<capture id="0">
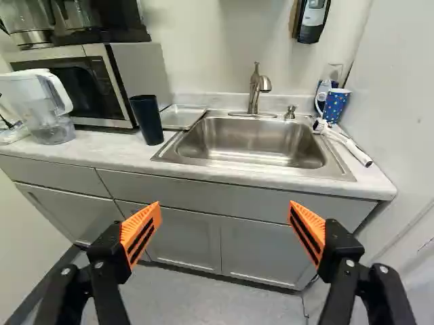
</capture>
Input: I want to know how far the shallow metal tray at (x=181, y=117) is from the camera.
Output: 0.793 metres
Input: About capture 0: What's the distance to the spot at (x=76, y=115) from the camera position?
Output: 0.656 metres
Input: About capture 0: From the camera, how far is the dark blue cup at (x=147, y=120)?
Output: 0.535 metres
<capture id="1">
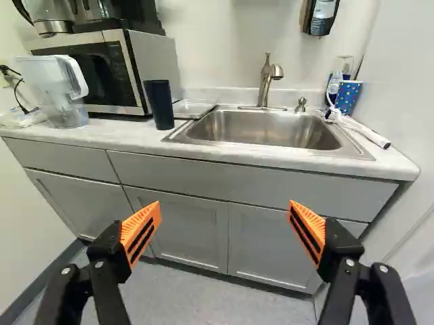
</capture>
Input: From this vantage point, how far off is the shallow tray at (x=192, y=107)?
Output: 0.832 metres
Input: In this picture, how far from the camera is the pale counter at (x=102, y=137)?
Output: 0.553 metres
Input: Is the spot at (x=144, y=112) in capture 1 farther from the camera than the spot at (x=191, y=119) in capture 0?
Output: no
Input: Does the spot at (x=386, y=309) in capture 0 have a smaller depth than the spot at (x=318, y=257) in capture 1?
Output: yes
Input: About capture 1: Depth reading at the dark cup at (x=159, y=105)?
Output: 0.544 metres
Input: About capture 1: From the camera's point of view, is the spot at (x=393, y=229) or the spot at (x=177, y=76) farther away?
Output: the spot at (x=177, y=76)
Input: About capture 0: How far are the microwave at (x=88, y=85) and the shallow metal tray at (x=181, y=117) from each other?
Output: 0.366 metres
